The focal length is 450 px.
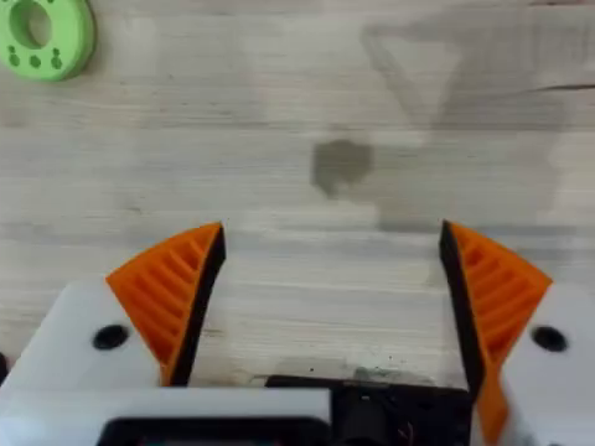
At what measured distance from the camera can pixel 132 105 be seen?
40.9cm

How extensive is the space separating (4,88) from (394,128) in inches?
13.93

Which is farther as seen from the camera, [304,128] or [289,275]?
[289,275]

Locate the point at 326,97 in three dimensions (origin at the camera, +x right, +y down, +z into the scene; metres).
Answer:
(0.024, -0.105, 0.375)

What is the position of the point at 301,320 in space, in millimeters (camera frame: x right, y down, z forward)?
(5, 94, 440)

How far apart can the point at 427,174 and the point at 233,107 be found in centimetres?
17.5

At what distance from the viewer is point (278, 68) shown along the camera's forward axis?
375 millimetres

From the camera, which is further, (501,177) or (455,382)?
(455,382)

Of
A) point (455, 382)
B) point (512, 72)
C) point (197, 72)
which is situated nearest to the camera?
point (512, 72)

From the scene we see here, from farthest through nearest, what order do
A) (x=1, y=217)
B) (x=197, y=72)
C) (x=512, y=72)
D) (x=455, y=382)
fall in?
(x=1, y=217) > (x=455, y=382) > (x=197, y=72) > (x=512, y=72)

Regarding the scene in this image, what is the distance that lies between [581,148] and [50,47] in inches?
17.36

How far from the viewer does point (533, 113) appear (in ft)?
1.140

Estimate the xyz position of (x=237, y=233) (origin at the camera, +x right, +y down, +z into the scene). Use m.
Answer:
(-0.055, 0.010, 0.426)

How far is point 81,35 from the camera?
14.97 inches

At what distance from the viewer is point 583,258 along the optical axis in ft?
1.220

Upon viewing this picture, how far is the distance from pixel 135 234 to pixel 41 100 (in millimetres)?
146

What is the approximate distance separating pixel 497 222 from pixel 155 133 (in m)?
0.309

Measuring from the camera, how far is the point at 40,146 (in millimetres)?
437

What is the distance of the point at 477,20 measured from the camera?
1.104ft

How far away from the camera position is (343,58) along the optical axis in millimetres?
363

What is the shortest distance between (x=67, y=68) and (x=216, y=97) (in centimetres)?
12.5

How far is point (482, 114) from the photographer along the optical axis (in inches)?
13.98

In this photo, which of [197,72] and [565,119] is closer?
[565,119]
